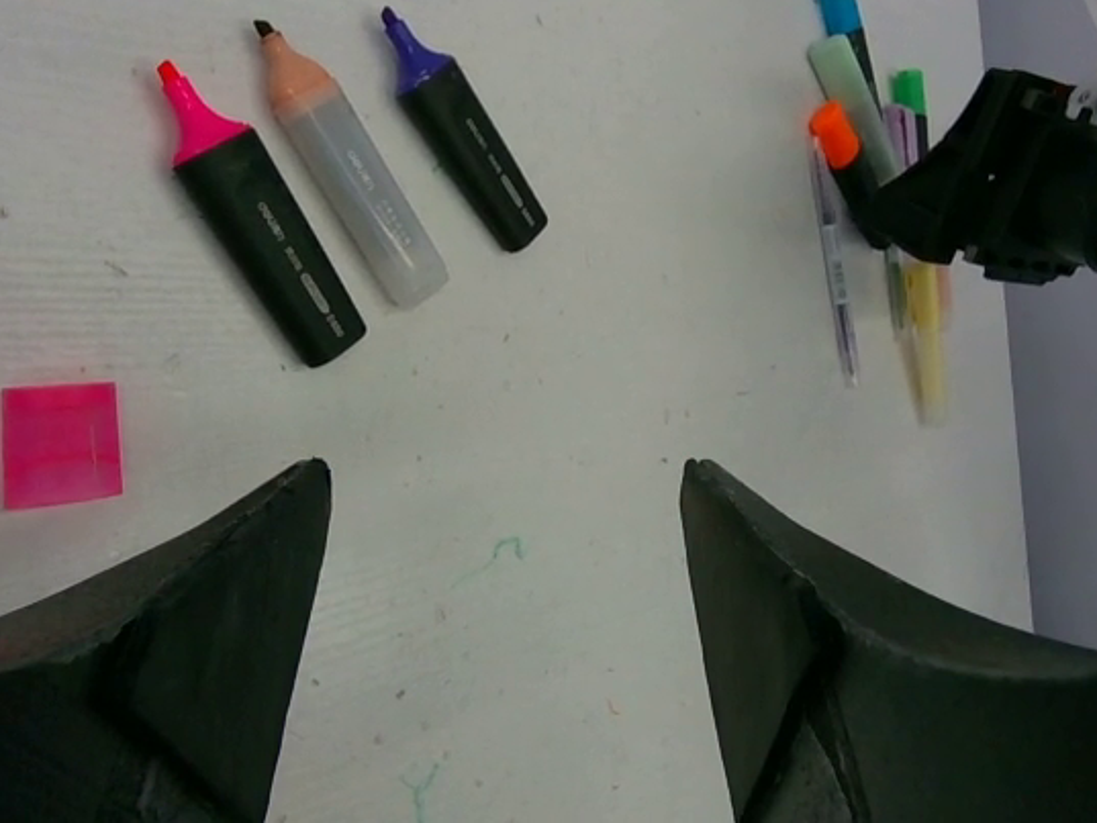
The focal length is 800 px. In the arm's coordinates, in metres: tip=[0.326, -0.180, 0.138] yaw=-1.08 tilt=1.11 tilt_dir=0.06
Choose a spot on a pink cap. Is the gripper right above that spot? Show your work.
Pink cap: pixel (60, 429)
Going straight down, the gripper lands at: (258, 454)
Error right in the image ≈ -0.055 m
Error up in the image ≈ 0.007 m
Image right, in the arm's axes = (cos(yaw), sin(yaw)) = (cos(-1.08), sin(-1.08)) = (0.471, -0.882)
Image up, in the arm's axes = (-sin(yaw), cos(yaw)) = (0.882, 0.471)
Move = error right * image right + error up * image up = -0.055 * (0.471, -0.882) + 0.007 * (0.882, 0.471) = (-0.020, 0.052) m
Goal = tip + move = (0.326, -0.180) + (-0.020, 0.052) = (0.306, -0.128) m
Length of the move = sqrt((-0.020)^2 + 0.052^2) = 0.056 m
Lined up (within 0.02 m)? 0.056 >= 0.02, so no
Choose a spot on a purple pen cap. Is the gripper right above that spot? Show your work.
Purple pen cap: pixel (417, 62)
Going straight down, the gripper lands at: (258, 454)
Error right in the image ≈ 0.046 m
Error up in the image ≈ 0.137 m
Image right, in the arm's axes = (cos(yaw), sin(yaw)) = (cos(-1.08), sin(-1.08)) = (0.471, -0.882)
Image up, in the arm's axes = (-sin(yaw), cos(yaw)) = (0.882, 0.471)
Move = error right * image right + error up * image up = 0.046 * (0.471, -0.882) + 0.137 * (0.882, 0.471) = (0.143, 0.024) m
Goal = tip + move = (0.326, -0.180) + (0.143, 0.024) = (0.469, -0.156) m
Length of the move = sqrt(0.143^2 + 0.024^2) = 0.145 m
Lined up (within 0.02 m)? 0.145 >= 0.02, so no
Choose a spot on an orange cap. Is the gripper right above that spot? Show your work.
Orange cap: pixel (830, 127)
Going straight down, the gripper lands at: (258, 454)
Error right in the image ≈ 0.331 m
Error up in the image ≈ 0.188 m
Image right, in the arm's axes = (cos(yaw), sin(yaw)) = (cos(-1.08), sin(-1.08)) = (0.471, -0.882)
Image up, in the arm's axes = (-sin(yaw), cos(yaw)) = (0.882, 0.471)
Move = error right * image right + error up * image up = 0.331 * (0.471, -0.882) + 0.188 * (0.882, 0.471) = (0.322, -0.203) m
Goal = tip + move = (0.326, -0.180) + (0.322, -0.203) = (0.648, -0.383) m
Length of the move = sqrt(0.322^2 + (-0.203)^2) = 0.381 m
Lined up (within 0.02 m)? 0.381 >= 0.02, so no
